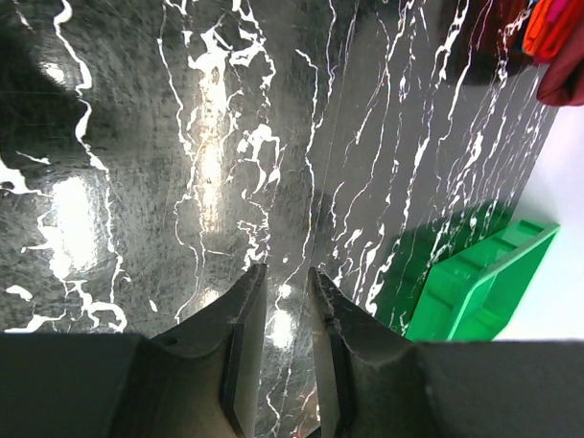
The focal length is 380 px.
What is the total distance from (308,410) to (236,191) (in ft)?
1.076

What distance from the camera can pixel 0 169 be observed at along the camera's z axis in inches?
5.64

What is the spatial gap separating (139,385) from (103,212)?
0.156 metres

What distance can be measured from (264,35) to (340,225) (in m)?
0.166

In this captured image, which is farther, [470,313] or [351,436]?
[470,313]

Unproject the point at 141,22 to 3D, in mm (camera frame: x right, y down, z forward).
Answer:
(-62, -81, 154)

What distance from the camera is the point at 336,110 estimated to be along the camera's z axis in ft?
0.827

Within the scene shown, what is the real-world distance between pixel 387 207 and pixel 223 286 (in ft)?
0.589

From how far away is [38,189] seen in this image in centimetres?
15.5

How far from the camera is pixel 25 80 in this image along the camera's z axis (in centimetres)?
13.7

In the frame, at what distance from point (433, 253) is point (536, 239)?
237mm

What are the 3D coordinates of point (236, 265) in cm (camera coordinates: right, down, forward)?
(-3.7, 3.1, 25.2)

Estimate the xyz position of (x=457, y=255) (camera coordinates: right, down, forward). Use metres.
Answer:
(0.236, 0.052, 0.528)

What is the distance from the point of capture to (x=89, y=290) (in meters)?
0.189

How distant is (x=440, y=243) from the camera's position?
485mm

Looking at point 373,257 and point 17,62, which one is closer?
point 17,62

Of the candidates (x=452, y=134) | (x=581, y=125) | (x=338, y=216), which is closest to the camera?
(x=338, y=216)

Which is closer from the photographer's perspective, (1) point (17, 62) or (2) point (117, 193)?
(1) point (17, 62)

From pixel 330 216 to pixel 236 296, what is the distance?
0.657 ft

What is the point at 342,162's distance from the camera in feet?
0.918

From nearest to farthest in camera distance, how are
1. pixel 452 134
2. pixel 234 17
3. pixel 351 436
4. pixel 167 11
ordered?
pixel 351 436 → pixel 167 11 → pixel 234 17 → pixel 452 134

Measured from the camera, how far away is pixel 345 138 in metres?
0.271

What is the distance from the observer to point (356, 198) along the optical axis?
0.312m
